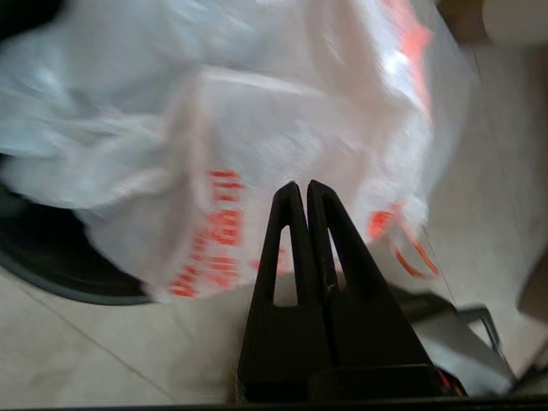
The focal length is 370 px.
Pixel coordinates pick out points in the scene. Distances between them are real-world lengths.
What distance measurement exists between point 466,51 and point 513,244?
568 millimetres

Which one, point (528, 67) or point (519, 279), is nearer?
point (528, 67)

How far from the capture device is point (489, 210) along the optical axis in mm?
947

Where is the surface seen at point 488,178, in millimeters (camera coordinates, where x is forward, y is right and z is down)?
(914, 530, -66)

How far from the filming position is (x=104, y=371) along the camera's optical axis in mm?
561

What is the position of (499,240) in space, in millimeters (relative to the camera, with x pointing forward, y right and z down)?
(996, 607, 93)

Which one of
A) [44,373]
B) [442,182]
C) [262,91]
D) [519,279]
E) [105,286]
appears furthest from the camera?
[519,279]

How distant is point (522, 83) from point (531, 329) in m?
0.802

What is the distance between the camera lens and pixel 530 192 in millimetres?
1015

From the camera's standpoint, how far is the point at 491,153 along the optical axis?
2.941ft

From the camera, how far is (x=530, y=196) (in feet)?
3.344

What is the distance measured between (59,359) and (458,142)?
0.863 meters

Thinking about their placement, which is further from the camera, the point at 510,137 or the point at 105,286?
the point at 510,137

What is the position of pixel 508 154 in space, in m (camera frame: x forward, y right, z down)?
(0.931, 0.589, -0.129)

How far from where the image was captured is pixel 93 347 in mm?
544

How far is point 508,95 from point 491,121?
0.079 metres

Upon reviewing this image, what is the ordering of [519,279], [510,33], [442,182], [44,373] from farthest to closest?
[519,279] > [442,182] > [510,33] > [44,373]

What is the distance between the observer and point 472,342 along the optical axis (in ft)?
1.931

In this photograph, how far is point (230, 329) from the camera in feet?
2.163

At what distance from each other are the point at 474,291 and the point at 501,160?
1.170 ft

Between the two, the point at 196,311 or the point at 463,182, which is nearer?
the point at 196,311

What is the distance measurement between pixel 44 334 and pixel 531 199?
1178 mm

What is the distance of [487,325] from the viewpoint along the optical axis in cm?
65.6
